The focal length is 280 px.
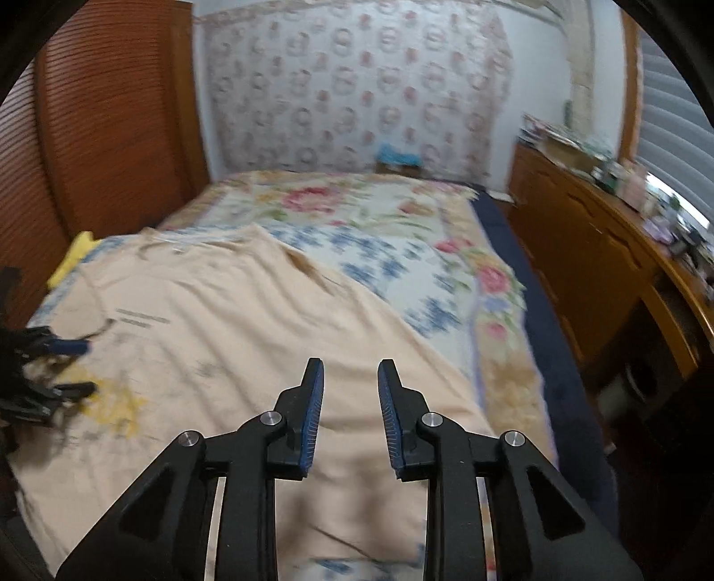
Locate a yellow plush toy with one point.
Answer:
(74, 255)

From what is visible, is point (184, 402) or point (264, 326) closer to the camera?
point (184, 402)

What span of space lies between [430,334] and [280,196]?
3.759ft

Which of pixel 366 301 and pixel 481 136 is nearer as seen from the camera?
pixel 366 301

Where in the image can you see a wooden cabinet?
(594, 250)

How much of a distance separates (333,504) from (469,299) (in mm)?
637

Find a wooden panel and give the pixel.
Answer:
(112, 134)

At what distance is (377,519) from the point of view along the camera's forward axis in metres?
0.129

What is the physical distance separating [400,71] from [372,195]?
116.7cm

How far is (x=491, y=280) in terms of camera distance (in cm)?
72.2

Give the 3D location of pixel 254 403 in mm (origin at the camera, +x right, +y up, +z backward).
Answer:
(-71, -79, -185)

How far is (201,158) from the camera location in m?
1.864

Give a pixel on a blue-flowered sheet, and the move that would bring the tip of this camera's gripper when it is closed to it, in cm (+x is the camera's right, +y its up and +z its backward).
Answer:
(379, 264), offset (3.5, 7.4, -19.0)

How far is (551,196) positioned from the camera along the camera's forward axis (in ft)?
3.910

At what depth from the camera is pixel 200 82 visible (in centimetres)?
149.5

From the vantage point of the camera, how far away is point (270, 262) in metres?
0.308

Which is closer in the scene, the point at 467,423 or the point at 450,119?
the point at 467,423

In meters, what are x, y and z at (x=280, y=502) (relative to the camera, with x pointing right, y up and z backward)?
(-0.042, -0.126, -0.130)

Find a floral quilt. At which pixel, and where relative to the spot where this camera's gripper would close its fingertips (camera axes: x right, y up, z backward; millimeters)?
(321, 201), offset (-120, 445, -1009)

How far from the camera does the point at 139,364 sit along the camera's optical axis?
0.670 feet

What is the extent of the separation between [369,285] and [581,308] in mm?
1243

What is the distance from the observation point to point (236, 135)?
1859 mm
